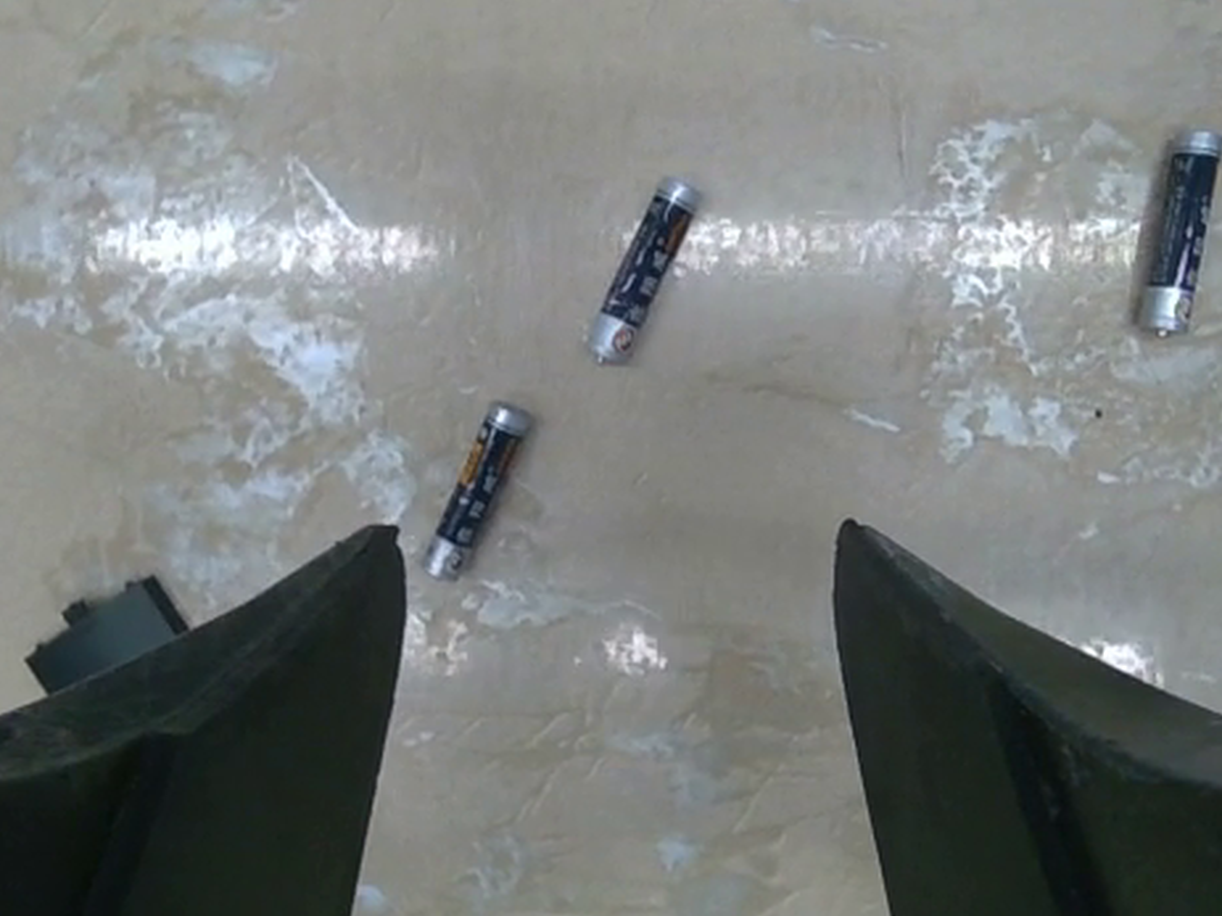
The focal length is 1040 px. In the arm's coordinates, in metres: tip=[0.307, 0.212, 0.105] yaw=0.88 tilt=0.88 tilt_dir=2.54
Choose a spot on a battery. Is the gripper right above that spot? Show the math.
Battery: pixel (661, 236)
Going straight down, the gripper lands at: (665, 501)
Offset right in the image ≈ 0.000 m
Offset up in the image ≈ 0.060 m
Image right, in the arm's axes = (cos(yaw), sin(yaw)) = (cos(0.88), sin(0.88)) = (0.637, 0.771)
Image up, in the arm's axes = (-sin(yaw), cos(yaw)) = (-0.771, 0.637)
Move = offset right × image right + offset up × image up = 0.000 × (0.637, 0.771) + 0.060 × (-0.771, 0.637) = (-0.046, 0.038) m
Goal = tip + move = (0.307, 0.212) + (-0.046, 0.038) = (0.261, 0.250) m
Length of the move = √((-0.046)² + 0.038²) = 0.060 m
Lined up (within 0.02 m)? 0.060 ≥ 0.02, so no
